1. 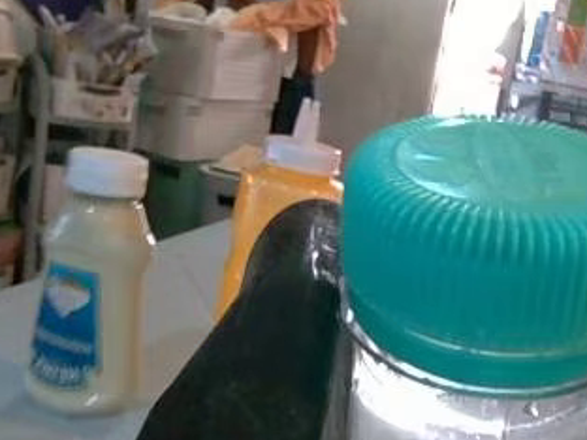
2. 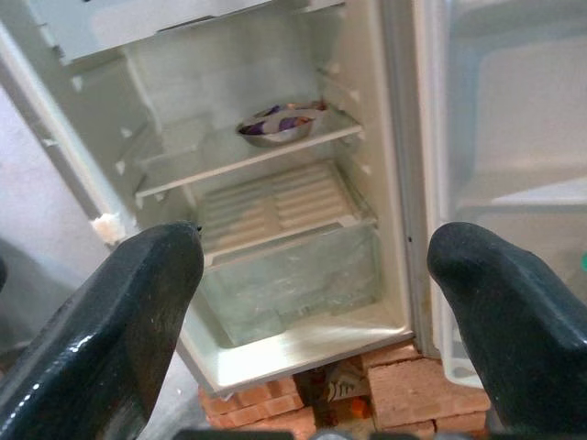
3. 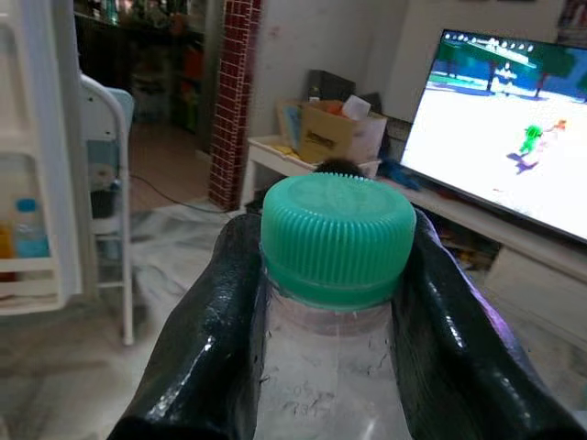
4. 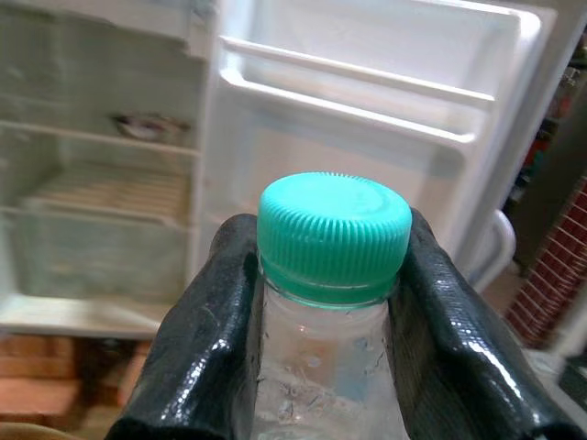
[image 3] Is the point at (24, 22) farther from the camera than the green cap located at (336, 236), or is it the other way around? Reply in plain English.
The point at (24, 22), it's more distant.
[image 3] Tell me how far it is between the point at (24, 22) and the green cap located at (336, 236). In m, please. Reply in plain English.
It's about 0.690 metres.
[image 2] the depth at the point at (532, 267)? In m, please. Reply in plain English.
Approximately 0.071 metres.
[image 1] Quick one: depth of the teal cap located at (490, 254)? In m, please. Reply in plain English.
Its depth is about 0.061 metres.
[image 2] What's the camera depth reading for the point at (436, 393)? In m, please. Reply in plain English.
The camera is 0.684 metres from the point at (436, 393).
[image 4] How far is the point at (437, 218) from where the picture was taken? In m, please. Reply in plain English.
Estimated at 0.488 metres.
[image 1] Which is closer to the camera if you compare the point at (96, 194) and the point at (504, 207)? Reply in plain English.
The point at (504, 207) is in front.
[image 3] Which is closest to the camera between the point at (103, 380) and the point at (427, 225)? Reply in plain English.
The point at (427, 225) is closest.
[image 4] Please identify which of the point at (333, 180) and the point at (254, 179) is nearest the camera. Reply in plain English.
The point at (333, 180) sits closer.
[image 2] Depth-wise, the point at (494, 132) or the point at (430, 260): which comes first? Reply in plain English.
Going with the point at (430, 260).
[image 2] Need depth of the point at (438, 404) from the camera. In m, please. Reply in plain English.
About 0.678 metres.
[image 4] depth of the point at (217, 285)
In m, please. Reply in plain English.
0.065 metres, roughly.
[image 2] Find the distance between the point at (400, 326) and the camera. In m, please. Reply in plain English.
The depth is 0.749 metres.
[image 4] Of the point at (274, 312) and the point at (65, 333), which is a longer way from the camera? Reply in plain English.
The point at (65, 333) is more distant.
